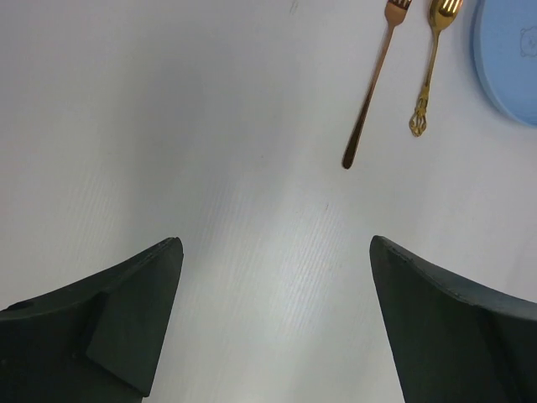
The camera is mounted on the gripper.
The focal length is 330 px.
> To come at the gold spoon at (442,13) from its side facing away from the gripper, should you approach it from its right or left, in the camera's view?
Right.
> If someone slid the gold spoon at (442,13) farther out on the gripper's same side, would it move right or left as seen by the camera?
Right.
